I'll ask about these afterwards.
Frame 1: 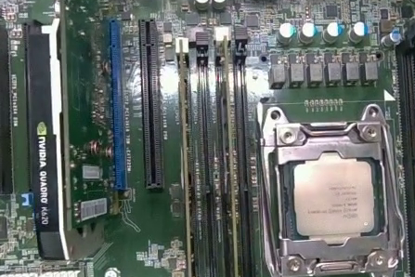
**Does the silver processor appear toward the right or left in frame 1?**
right

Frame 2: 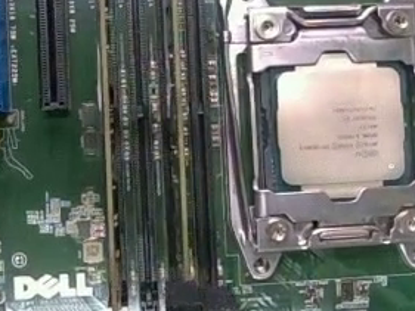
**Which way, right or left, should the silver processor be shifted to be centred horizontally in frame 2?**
left

